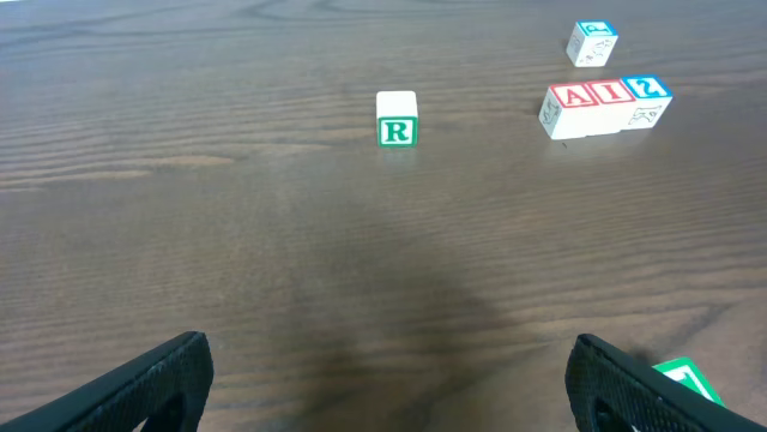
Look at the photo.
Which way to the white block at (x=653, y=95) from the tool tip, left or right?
right

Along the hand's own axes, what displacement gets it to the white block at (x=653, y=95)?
20.3 centimetres right, then 2.6 centimetres up, then 23.3 centimetres forward

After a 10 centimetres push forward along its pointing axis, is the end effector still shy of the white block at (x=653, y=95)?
yes

